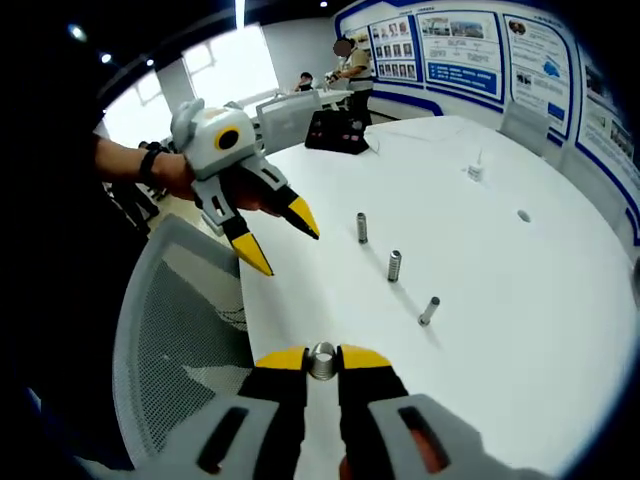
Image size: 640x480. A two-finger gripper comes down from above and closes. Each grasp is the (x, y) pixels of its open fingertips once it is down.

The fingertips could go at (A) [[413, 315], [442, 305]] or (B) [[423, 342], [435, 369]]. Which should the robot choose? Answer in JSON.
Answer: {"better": "A", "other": "misses"}

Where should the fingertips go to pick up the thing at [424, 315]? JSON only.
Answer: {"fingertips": [[418, 301], [440, 323]]}

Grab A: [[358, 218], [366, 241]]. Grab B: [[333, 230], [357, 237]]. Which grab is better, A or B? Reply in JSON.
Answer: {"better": "A", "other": "slips"}

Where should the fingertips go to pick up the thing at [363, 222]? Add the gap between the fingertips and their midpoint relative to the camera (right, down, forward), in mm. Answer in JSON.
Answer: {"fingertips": [[351, 231], [371, 227]], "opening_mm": 33, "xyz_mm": [61, -28, 332]}

